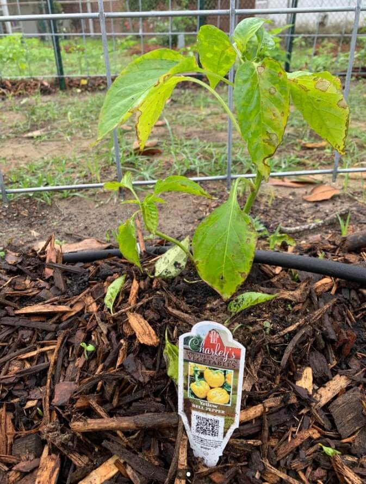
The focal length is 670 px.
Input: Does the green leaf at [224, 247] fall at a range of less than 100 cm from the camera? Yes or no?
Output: Yes.
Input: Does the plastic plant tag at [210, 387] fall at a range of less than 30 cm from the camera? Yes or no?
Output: No.
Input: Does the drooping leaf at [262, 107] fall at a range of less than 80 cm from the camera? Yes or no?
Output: Yes.
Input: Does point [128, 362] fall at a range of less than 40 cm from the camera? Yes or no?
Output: No.
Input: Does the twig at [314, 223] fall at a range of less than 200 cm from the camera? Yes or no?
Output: Yes.
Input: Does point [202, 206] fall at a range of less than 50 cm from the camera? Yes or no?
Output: No.
